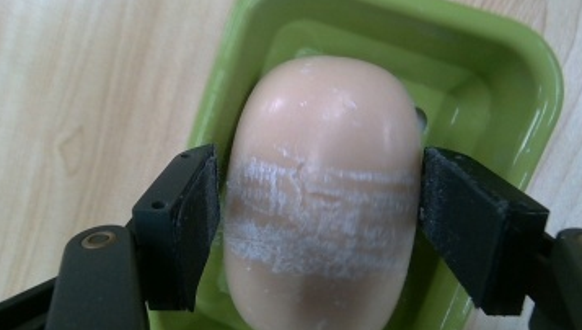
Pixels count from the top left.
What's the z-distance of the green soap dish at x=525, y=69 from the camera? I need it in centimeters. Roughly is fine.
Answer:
9 centimeters from the camera.
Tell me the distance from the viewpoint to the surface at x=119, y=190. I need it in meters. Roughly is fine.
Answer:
It's roughly 0.15 meters from the lens.
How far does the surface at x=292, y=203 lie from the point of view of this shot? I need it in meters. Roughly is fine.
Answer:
Somewhere near 0.08 meters.
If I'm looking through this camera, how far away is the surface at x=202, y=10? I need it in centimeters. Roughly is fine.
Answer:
Roughly 14 centimeters from the viewpoint.
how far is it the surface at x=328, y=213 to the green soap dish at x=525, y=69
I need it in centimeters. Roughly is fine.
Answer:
Best guess: 6 centimeters.
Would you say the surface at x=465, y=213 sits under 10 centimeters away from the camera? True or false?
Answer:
true
